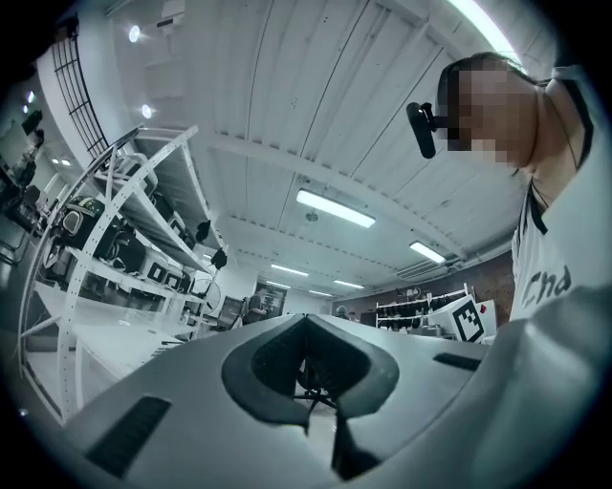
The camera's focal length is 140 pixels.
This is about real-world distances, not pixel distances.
How far does the spot at pixel (278,136) sit from the spot at pixel (340,156)? A rough figure will do. Answer: 0.8 m
Guess how far the spot at pixel (281,155) is from the lens. A rough figure will do. Answer: 1.6 m
What's the z-distance of the spot at pixel (278,136) from the camera? A rough figure will do. Answer: 1.5 m
